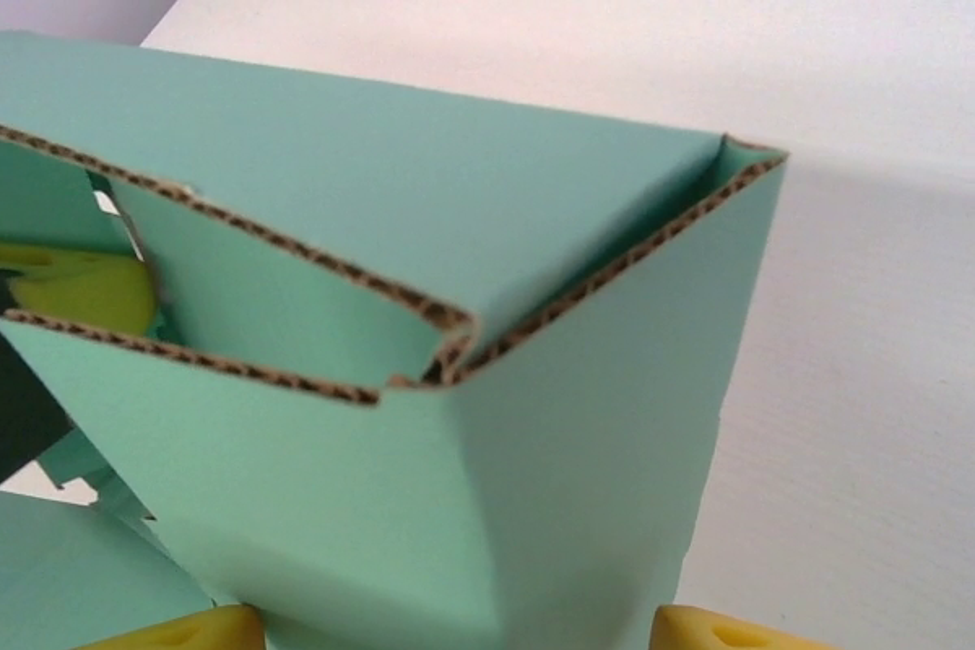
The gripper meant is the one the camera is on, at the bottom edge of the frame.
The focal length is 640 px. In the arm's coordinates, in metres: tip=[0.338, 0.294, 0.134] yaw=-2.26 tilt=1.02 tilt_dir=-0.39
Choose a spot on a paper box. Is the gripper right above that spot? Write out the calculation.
Paper box: at (424, 429)
Going straight down, the gripper lands at: (464, 630)
Error right in the image ≈ 0.020 m (measured parallel to the ground, though from here the point appears left of the landing spot)
Error up in the image ≈ 0.009 m
Image right, in the arm's axes = (cos(yaw), sin(yaw)) = (cos(-2.26), sin(-2.26)) = (-0.636, -0.772)
Image up, in the arm's axes = (-sin(yaw), cos(yaw)) = (0.772, -0.636)
Move = error right × image right + error up × image up = 0.020 × (-0.636, -0.772) + 0.009 × (0.772, -0.636) = (-0.006, -0.021) m
Target = tip + move = (0.338, 0.294) + (-0.006, -0.021) = (0.332, 0.273) m
Length of the move = √((-0.006)² + (-0.021)²) = 0.022 m
Lined up (within 0.02 m)? 0.022 ≥ 0.02, so no
